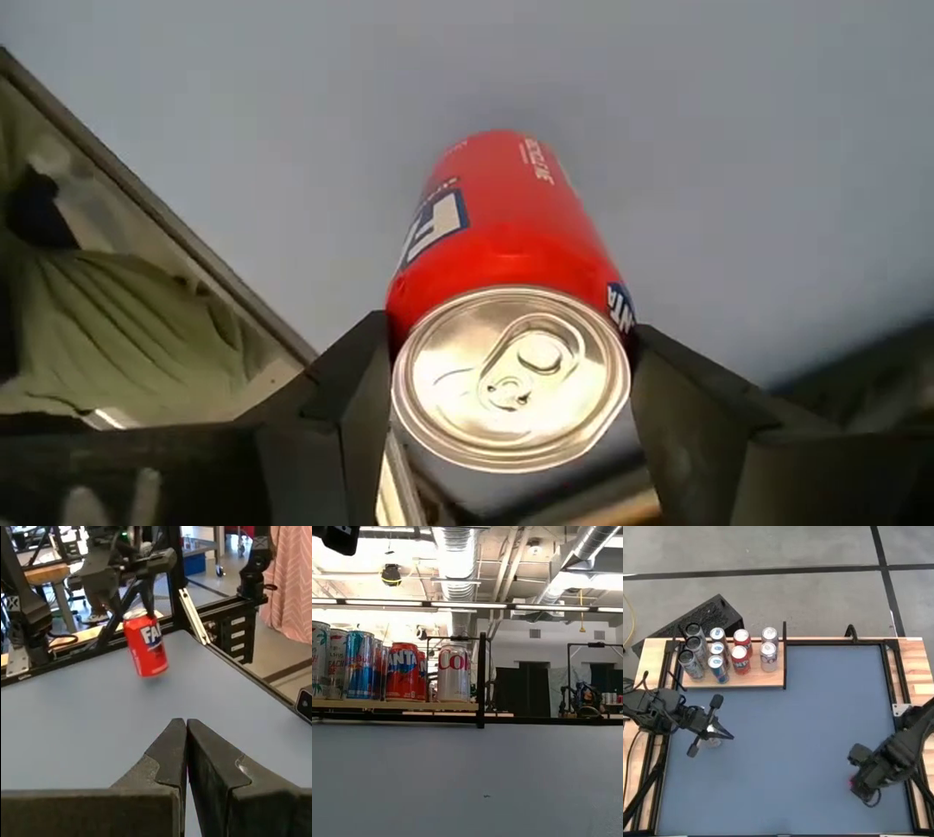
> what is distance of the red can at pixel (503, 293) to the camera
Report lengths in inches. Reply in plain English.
The image puts the red can at pixel (503, 293) at a depth of 3.3in.
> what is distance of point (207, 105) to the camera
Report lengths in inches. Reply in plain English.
The image puts point (207, 105) at a depth of 8.4in.
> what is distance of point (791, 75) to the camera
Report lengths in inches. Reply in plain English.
The image puts point (791, 75) at a depth of 6.7in.
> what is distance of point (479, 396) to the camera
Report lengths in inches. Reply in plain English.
The image puts point (479, 396) at a depth of 3.7in.
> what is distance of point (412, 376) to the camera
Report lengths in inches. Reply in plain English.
The image puts point (412, 376) at a depth of 3.6in.
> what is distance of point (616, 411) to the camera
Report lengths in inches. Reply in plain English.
The image puts point (616, 411) at a depth of 3.7in.
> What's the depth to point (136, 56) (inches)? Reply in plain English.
Along the camera's viewing axis, point (136, 56) is 8.4in out.
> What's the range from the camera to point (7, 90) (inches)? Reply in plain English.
From where the picture was taken, point (7, 90) is about 9.0in away.
